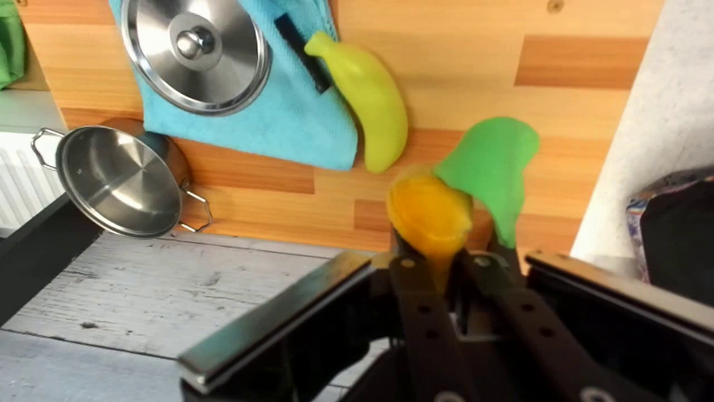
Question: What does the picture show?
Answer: A gripper holds an orange object with a green top above a wooden surface, with a yellow banana, a metal lid on a blue cloth, and a metal pot nearby.

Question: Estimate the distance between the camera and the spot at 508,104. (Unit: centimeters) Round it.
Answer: 25 cm.

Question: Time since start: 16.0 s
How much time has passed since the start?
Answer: 16.0 s

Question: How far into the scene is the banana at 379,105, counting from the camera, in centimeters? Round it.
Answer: 24 cm.

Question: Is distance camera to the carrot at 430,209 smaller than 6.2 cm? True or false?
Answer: False.

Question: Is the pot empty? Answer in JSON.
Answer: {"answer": "yes"}

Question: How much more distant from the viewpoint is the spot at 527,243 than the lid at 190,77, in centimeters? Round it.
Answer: 4 cm.

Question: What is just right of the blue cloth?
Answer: A yellow banana

